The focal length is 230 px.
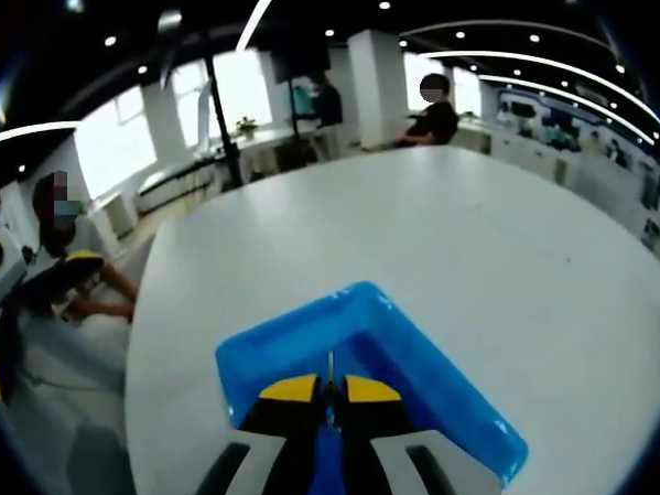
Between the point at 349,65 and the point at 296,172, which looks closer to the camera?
the point at 296,172

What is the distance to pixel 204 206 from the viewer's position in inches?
21.42

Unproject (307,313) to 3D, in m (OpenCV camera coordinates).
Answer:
(-0.016, 0.047, 0.160)

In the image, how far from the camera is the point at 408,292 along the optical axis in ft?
0.75

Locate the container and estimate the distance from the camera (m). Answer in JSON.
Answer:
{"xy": [413, 356], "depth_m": 0.134}

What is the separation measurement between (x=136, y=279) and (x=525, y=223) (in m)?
1.33

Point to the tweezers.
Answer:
[330,368]

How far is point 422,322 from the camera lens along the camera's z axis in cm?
19.5

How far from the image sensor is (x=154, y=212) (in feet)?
10.32

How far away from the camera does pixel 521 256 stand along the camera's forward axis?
0.811ft

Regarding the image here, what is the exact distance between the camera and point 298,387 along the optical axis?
0.282 feet

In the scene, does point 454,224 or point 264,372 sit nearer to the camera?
point 264,372

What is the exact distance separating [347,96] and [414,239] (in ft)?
14.04

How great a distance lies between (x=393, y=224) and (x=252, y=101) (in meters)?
3.92

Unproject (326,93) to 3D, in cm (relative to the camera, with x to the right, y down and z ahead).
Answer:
(-3.0, -151.1, 191.8)

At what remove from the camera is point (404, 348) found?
0.14 m

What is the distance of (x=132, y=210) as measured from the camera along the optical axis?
283.0cm

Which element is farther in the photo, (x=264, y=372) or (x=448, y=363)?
(x=264, y=372)

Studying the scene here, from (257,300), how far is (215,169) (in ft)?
6.24
